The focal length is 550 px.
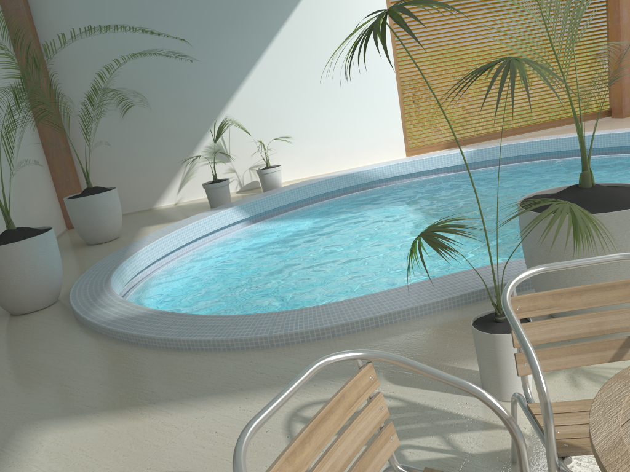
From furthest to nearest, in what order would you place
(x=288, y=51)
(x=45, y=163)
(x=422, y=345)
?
(x=288, y=51)
(x=45, y=163)
(x=422, y=345)

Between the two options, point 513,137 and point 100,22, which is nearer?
point 100,22

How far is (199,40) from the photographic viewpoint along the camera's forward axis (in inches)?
336

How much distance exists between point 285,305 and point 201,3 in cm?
588

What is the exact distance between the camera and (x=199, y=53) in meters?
8.58

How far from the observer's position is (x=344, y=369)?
282cm

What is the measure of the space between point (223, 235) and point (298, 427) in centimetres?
518

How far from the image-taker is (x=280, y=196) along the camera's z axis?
8.01 m

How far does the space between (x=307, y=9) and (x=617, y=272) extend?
739 centimetres

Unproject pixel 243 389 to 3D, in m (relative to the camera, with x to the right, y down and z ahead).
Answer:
(-0.37, 0.79, 2.81)

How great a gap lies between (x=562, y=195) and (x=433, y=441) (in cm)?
142

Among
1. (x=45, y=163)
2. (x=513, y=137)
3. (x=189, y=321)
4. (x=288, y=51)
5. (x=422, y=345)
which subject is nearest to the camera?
(x=422, y=345)

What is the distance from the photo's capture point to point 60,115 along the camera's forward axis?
27.5 ft

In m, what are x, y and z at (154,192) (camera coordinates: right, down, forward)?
(-2.63, -0.71, 8.92)

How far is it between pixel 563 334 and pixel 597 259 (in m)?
0.27

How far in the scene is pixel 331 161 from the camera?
9.34 meters

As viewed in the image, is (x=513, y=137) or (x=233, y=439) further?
(x=513, y=137)

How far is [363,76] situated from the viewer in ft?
29.9

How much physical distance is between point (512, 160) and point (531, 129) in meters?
1.64

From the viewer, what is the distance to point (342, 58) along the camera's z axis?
8991 millimetres

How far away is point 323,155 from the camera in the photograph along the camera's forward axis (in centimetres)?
930

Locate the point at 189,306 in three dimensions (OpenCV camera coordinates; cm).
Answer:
(-113, 64, 491)
